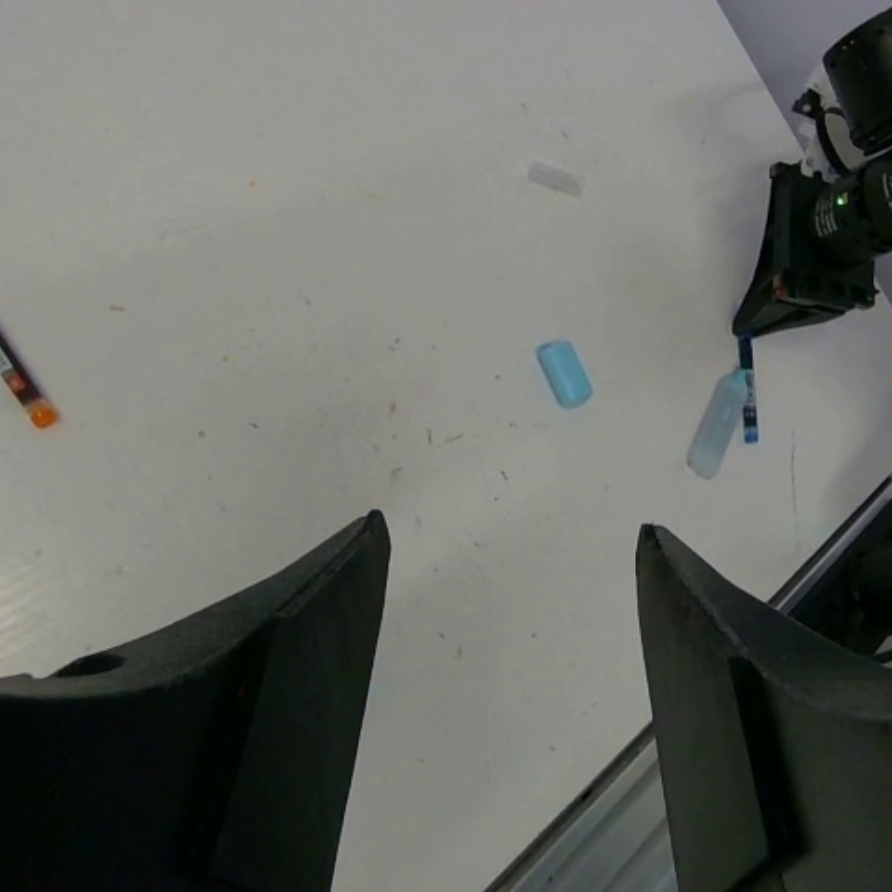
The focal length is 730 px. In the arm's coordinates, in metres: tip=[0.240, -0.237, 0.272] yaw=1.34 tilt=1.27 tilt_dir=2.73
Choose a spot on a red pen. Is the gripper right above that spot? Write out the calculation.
Red pen: pixel (21, 385)
Where the gripper would land: (279, 633)
Error right in the image ≈ -0.130 m
Error up in the image ≈ 0.102 m
Image right, in the arm's axes = (cos(yaw), sin(yaw)) = (cos(1.34), sin(1.34)) = (0.229, 0.973)
Image up, in the arm's axes = (-sin(yaw), cos(yaw)) = (-0.973, 0.229)
Move = error right · image right + error up · image up = -0.130 · (0.229, 0.973) + 0.102 · (-0.973, 0.229) = (-0.129, -0.103) m
Goal = tip + move = (0.240, -0.237) + (-0.129, -0.103) = (0.111, -0.340) m
Length of the move = √((-0.129)² + (-0.103)²) = 0.165 m
Lined up (within 0.02 m)? 0.165 ≥ 0.02, so no
